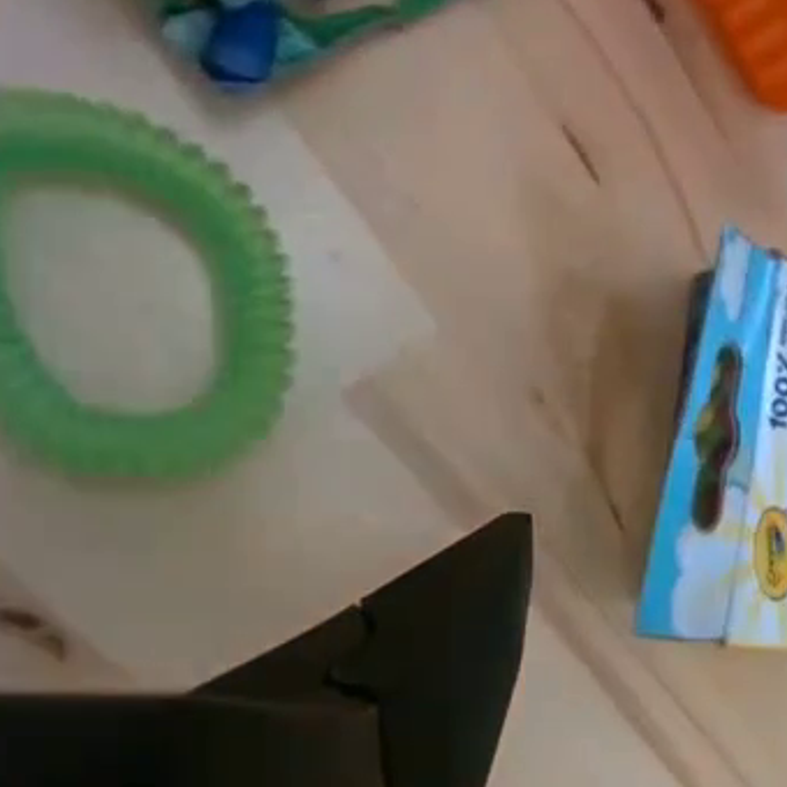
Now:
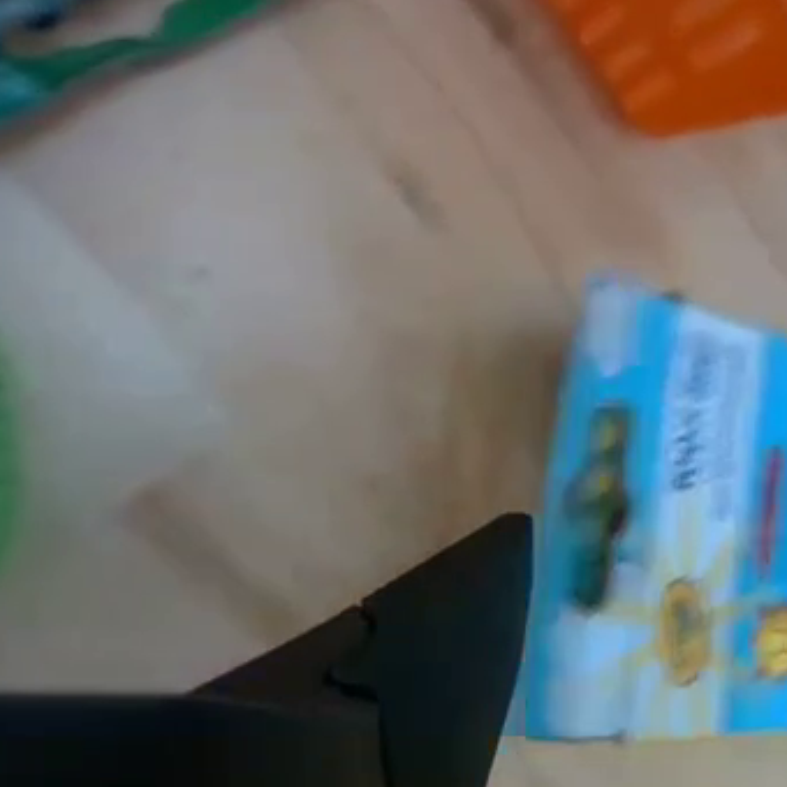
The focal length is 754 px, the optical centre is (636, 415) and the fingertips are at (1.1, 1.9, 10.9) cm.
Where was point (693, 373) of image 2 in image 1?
out of view
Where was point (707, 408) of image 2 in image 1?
out of view
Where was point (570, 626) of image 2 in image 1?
[689, 540]
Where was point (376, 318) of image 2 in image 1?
[545, 254]
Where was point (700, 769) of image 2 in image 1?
out of view
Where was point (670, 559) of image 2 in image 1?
[765, 489]
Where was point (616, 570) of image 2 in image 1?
[727, 494]
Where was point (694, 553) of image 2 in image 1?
[786, 485]
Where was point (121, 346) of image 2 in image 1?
[359, 257]
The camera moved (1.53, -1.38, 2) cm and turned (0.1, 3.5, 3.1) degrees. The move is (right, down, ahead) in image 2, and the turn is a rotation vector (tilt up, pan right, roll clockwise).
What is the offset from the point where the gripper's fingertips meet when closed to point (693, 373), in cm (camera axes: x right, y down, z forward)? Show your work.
Same point in image 1: out of view, so can't triangulate
Depth by eye ≈ 12.8 cm
Right of the camera = (x - centre x) × depth / focal length = (693 - 636) × 12.8 / 754 = 1.0 cm
Down from the camera = (y - centre y) × depth / focal length = (373 - 415) × 12.8 / 754 = -0.7 cm
From the fingertips = (right, down, depth) - fingertips = (1.0, -0.7, 12.8) - (1.1, 1.9, 10.9) = (-0.1, -2.6, 1.9) cm
Between the fingers? no
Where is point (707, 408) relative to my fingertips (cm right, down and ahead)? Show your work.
Same point in image 1: out of view, so can't triangulate
Depth by eye ≈ 12.9 cm
Right of the camera = (x - centre x) × depth / focal length = (707 - 636) × 12.9 / 754 = 1.2 cm
Down from the camera = (y - centre y) × depth / focal length = (408 - 415) × 12.9 / 754 = -0.1 cm
From the fingertips = (right, down, depth) - fingertips = (1.2, -0.1, 12.9) - (1.1, 1.9, 10.9) = (0.1, -2.0, 2.0) cm
Between the fingers? no
